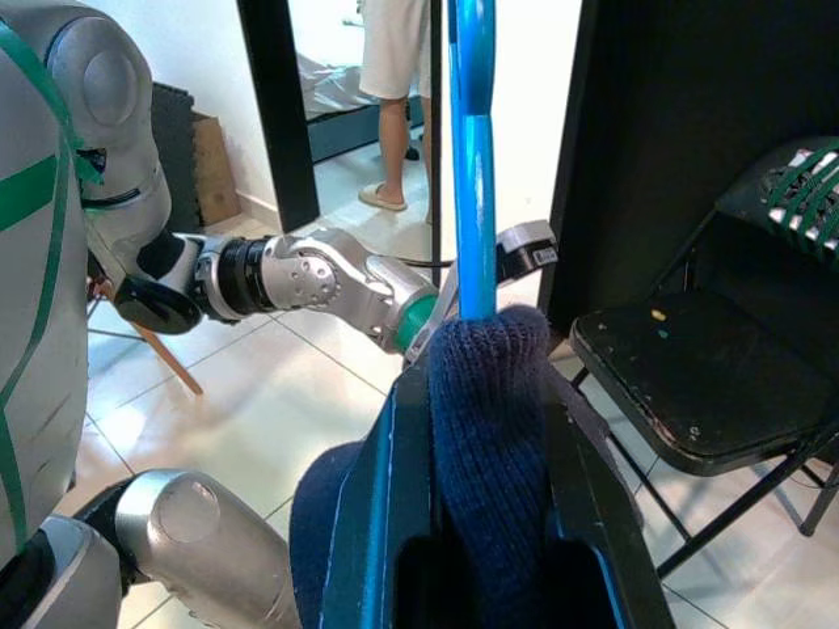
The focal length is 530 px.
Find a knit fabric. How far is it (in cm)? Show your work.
Location: (488, 363)
Edges: (435, 467), (546, 467)
Apparent size = 546 - 435 = 111 px
Actual size ≈ 1.5 cm
Depth = focal length × actual size / apparent size = 530 × 1.5 / 111 = 7.2 cm
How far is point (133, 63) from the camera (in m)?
0.286
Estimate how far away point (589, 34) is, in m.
0.911
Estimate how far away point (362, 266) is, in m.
0.375
